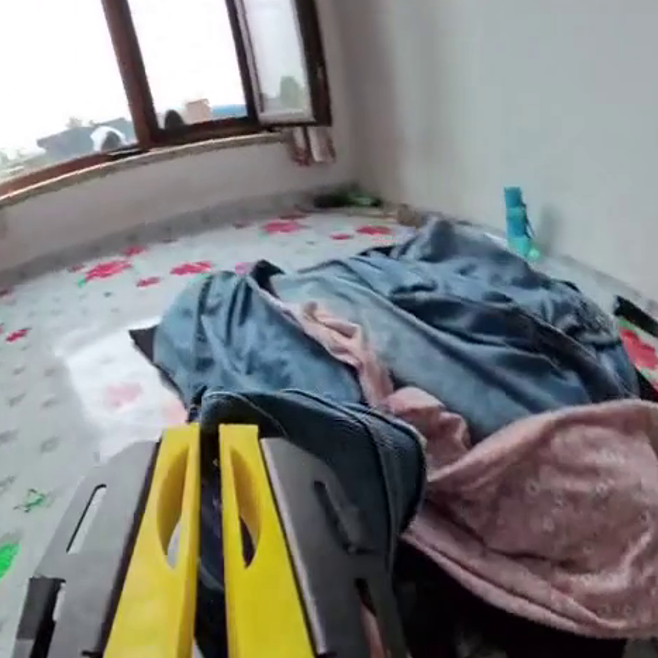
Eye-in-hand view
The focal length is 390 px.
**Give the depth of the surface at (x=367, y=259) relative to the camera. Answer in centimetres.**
Approx. 60.8 cm

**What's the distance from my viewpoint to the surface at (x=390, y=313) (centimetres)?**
Approx. 50.9 cm

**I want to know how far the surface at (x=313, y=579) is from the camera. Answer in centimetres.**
Approx. 6.6 cm

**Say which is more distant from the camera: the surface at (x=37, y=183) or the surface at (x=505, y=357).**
The surface at (x=37, y=183)

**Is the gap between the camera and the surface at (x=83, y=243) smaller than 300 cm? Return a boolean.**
True

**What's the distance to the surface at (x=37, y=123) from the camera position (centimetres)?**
Approx. 141.1 cm

